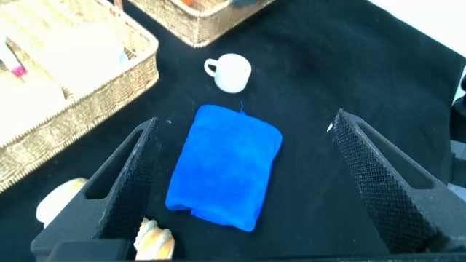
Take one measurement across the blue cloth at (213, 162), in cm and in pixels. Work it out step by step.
Physical size ~ 11.4 cm
Edges: (181, 153), (268, 179)
Apparent size = sqrt((268 - 181)**2 + (179 - 153)**2) = 91 px
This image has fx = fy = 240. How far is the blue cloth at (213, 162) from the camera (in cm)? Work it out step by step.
Distance from the camera = focal length * physical size / apparent size = 240 * 11.4 / 91 = 30.1 cm
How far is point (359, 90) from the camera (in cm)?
46.2
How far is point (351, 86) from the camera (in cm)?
46.3
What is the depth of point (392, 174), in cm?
7.9
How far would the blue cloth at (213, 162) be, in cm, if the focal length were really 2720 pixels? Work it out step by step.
Distance from the camera = focal length * physical size / apparent size = 2720 * 11.4 / 91 = 340.7 cm
